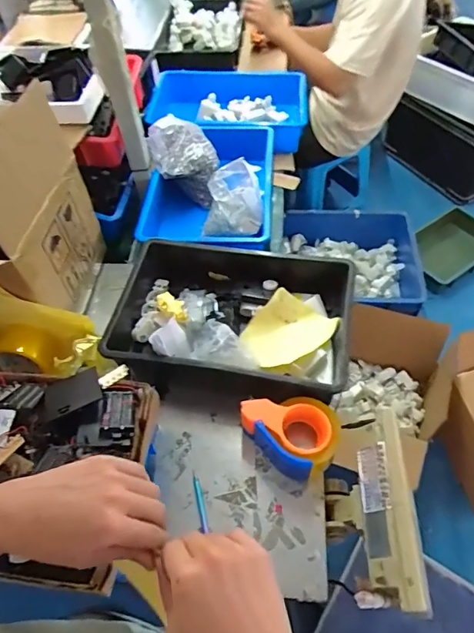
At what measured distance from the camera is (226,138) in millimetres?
1206

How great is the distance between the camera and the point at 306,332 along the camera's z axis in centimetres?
83.4

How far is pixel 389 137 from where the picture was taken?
225.3 cm

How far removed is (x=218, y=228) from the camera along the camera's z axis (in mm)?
1023

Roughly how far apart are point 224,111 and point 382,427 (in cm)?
100.8

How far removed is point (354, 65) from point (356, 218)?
1.646 feet

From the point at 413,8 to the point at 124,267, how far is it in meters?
1.092

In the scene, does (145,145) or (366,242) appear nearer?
(145,145)

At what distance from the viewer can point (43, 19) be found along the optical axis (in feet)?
5.903

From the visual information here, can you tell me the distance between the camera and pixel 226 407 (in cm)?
78.2

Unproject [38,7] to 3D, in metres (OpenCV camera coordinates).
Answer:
(-0.844, -1.316, 1.948)

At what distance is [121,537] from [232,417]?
43.0 centimetres

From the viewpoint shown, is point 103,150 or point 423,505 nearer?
point 103,150

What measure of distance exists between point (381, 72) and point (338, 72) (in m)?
0.143

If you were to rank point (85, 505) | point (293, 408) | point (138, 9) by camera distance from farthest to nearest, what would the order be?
1. point (138, 9)
2. point (293, 408)
3. point (85, 505)

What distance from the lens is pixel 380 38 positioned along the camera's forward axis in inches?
51.42

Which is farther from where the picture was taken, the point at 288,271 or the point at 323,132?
the point at 323,132

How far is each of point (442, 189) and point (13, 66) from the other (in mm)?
1903

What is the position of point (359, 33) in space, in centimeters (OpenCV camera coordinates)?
(34.8, -80.2, 129.7)

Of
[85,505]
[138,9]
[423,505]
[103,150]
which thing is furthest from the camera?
[138,9]

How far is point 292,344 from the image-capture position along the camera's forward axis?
83.3cm

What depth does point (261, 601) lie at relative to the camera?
1.017 feet

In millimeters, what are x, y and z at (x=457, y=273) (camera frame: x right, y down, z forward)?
(885, -171, 1836)
